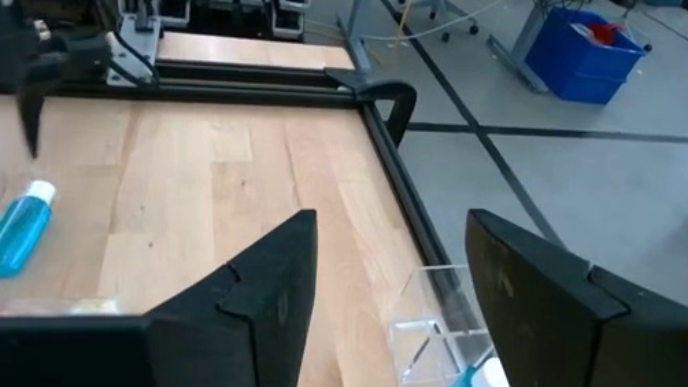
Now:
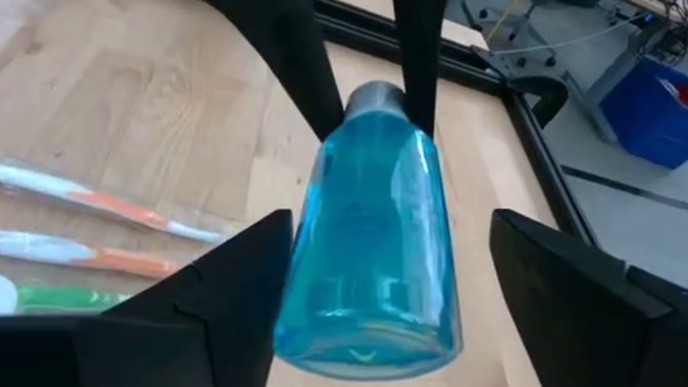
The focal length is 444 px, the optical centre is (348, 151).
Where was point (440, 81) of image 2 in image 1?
[295, 110]
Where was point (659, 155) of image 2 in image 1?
[590, 94]
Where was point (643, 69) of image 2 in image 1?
[555, 18]
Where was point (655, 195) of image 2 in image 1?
[596, 133]
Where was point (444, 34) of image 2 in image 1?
[298, 64]
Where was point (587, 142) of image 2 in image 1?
[520, 98]
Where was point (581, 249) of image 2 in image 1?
on the gripper
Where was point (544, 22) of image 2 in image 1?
out of view
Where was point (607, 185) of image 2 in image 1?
[546, 135]
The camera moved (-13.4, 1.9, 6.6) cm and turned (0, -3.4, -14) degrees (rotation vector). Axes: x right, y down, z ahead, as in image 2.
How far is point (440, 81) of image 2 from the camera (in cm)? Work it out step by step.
Match in image 1: (295, 110)
Lens distortion: small
Without the rotation = (295, 110) rotated by (0, 3.4, 14) degrees = (333, 102)
Disparity in x = 333 − 440 = -107 px
Pixels from centre = 333 − 348 = -15 px
Depth = (focal length × move right − pixels from centre × move ahead) ÷ disparity = (444 × (-13.4) − (-15) × 6.6) ÷ (-107) = (-5949.6 − (-99)) ÷ (-107) = -5850.6 ÷ (-107) = 54.7 cm
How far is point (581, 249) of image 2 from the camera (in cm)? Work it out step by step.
Match in image 1: it moves with the camera, so can't triangulate
Depth by eye ≈ 8.1 cm
